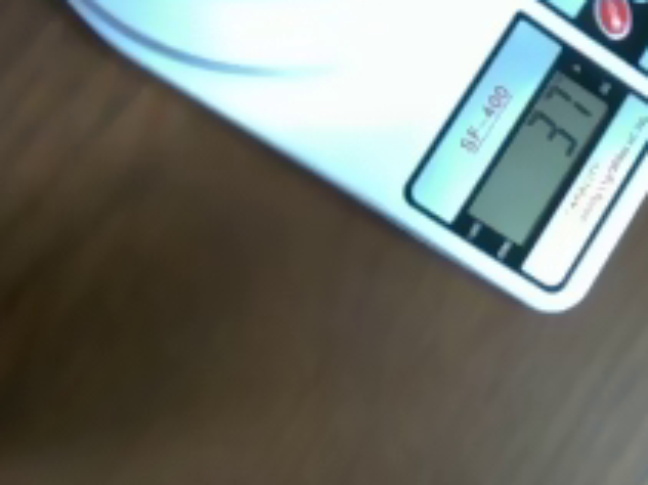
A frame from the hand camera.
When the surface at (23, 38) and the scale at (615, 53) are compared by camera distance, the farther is the surface at (23, 38).
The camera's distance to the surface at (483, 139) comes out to 30.0 centimeters.
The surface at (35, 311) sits 33.3 centimeters from the camera.
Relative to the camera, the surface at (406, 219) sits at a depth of 29.9 centimeters.
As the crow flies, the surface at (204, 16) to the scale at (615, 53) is 12.0 centimeters.
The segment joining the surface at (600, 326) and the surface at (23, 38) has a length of 20.1 centimeters.
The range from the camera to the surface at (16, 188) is 34.1 centimeters.
